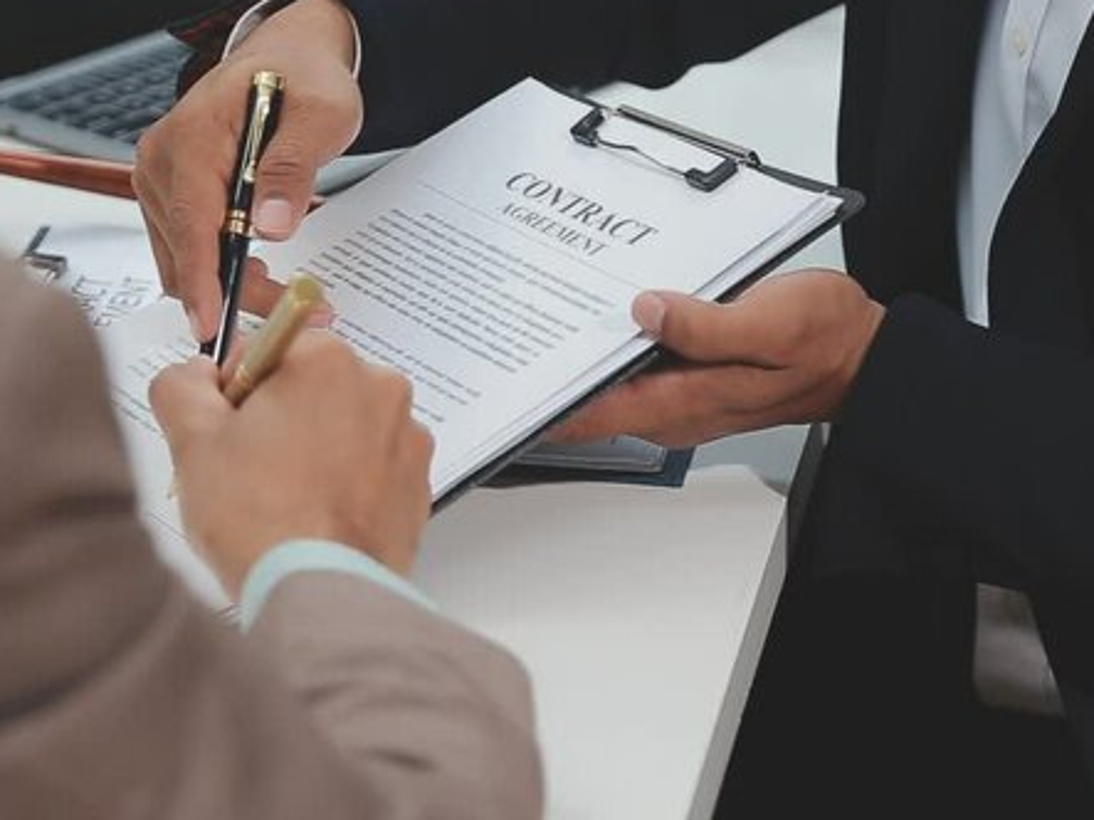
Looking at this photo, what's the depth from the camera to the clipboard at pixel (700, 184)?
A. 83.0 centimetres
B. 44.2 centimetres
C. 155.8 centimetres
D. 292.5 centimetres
C.
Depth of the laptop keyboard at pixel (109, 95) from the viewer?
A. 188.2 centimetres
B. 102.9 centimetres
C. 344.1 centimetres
A.
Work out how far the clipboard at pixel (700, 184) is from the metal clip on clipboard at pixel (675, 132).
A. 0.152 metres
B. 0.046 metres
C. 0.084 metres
B.
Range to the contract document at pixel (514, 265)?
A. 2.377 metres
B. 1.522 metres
B.
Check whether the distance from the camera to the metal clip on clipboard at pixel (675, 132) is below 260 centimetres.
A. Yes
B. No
A.
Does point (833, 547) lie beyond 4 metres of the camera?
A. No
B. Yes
A.
